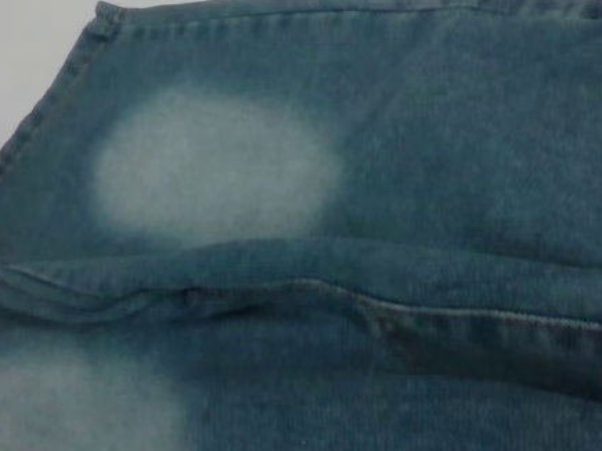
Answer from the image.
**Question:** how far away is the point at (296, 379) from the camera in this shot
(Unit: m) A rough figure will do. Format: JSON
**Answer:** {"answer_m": 0.34}

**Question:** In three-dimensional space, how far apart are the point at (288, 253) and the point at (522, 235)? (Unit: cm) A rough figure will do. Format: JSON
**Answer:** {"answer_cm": 9}

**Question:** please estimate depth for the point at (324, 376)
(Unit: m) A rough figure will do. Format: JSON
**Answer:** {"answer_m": 0.33}

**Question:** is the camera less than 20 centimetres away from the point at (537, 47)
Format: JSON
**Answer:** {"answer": false}

